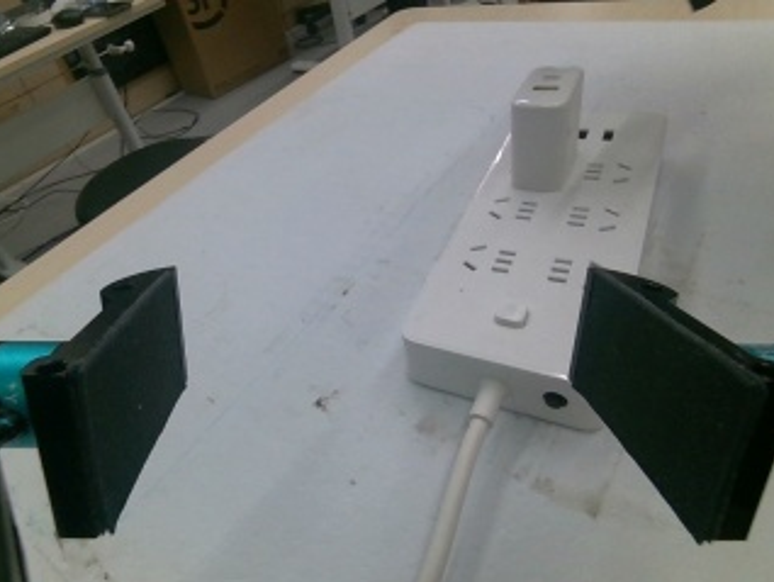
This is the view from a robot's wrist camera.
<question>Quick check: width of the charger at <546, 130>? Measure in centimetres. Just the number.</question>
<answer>3.6</answer>
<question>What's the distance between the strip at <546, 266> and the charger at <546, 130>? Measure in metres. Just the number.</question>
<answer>0.076</answer>
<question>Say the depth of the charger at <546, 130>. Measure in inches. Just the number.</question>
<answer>10.6</answer>
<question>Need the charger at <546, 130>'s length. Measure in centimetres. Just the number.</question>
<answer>6.7</answer>
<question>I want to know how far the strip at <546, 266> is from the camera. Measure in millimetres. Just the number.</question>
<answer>244</answer>
